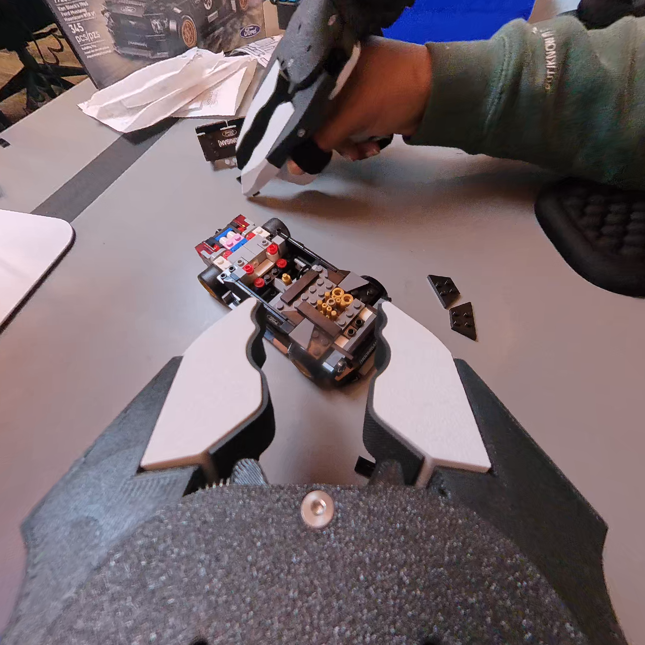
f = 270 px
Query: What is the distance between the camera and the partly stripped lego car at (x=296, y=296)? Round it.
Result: 0.18 metres
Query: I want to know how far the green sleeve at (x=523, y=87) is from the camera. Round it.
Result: 0.20 metres
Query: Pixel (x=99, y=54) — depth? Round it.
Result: 0.34 metres
